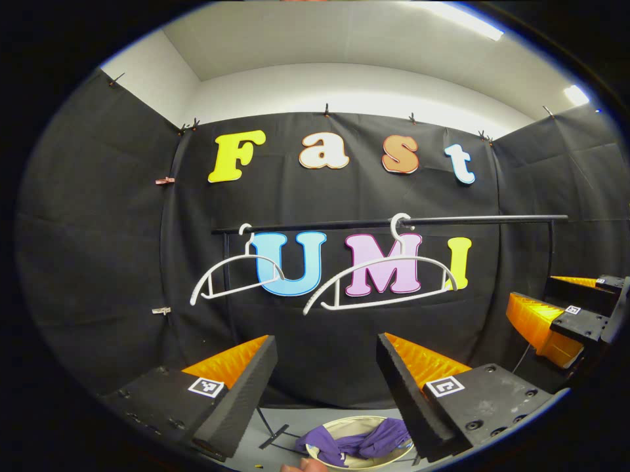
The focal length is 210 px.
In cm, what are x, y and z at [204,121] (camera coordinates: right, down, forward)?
(-74.2, -85.5, 104.6)

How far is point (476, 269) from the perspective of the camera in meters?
0.803

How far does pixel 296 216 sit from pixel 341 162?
36.2 cm

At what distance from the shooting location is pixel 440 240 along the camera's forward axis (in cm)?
83.5

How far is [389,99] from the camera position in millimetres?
1007

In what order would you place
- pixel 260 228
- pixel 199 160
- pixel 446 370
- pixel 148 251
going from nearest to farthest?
pixel 446 370, pixel 260 228, pixel 148 251, pixel 199 160

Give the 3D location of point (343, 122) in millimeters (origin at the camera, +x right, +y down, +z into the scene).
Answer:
(143, -686, 952)

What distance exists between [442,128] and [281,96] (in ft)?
3.302

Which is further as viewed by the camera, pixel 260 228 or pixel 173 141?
pixel 173 141

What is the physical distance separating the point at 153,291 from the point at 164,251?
0.774 feet

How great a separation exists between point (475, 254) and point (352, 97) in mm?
1258

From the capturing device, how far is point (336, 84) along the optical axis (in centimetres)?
107.8

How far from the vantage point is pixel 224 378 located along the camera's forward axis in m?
0.083

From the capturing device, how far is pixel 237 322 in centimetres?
82.1

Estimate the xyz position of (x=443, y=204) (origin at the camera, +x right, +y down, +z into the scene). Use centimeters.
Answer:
(61.9, -17.4, 86.4)

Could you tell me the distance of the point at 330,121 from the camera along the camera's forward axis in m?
0.958

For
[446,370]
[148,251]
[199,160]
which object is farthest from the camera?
[199,160]

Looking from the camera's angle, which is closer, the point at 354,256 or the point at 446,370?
the point at 446,370

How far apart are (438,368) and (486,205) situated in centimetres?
116.6

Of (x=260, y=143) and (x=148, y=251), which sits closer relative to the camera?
(x=148, y=251)

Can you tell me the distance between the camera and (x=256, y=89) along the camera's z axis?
1.076 metres

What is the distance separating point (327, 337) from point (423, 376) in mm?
841

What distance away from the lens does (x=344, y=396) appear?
77.4 cm
